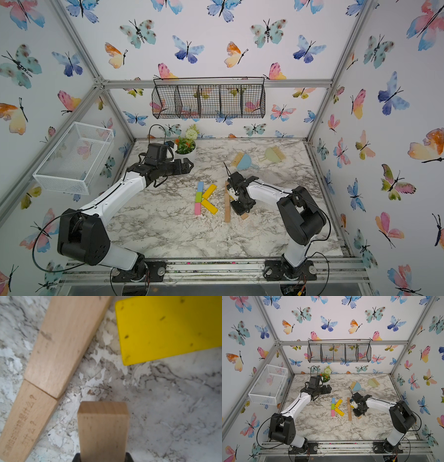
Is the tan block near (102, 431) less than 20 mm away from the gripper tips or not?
no
